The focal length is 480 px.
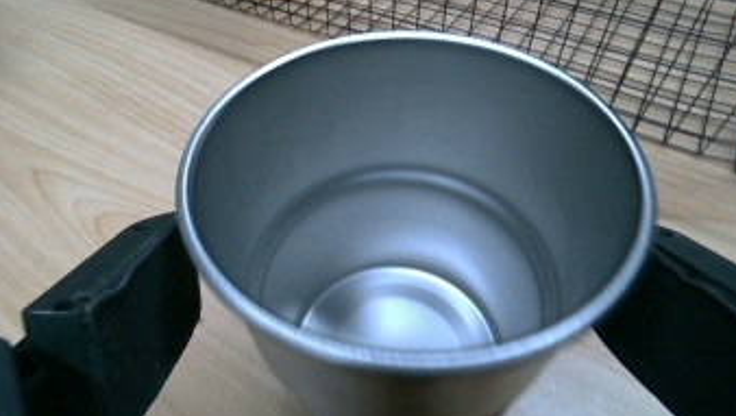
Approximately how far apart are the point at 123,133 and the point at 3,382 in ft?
0.616

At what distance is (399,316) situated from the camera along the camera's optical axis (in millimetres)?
127

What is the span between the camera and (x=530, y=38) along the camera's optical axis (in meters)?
0.258

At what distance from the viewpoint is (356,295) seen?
0.129 meters

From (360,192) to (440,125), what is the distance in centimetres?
2.7

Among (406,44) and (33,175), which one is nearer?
(406,44)

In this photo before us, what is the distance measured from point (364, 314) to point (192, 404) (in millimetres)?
59

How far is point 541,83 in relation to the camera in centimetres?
9.3

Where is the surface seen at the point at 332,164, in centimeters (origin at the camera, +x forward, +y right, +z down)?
(11.7, -0.9, -1.1)

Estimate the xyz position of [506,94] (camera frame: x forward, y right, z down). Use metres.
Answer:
(0.100, 0.029, -0.024)

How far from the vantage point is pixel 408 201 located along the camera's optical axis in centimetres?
13.0

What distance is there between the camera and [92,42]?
0.889 feet

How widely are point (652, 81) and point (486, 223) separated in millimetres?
162

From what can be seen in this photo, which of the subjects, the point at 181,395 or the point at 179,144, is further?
the point at 179,144

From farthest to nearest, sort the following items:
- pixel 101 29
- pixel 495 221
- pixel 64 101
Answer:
1. pixel 101 29
2. pixel 64 101
3. pixel 495 221

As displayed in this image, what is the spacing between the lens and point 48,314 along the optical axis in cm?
5.7

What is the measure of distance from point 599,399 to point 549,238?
0.058 m

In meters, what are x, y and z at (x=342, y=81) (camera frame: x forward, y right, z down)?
(0.099, -0.005, -0.026)

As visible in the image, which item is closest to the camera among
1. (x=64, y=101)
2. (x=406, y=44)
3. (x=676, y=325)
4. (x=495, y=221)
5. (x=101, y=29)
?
(x=676, y=325)

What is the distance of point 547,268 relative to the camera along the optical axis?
0.343 ft

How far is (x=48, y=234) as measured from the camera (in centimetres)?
17.8

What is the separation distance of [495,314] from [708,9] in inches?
10.18
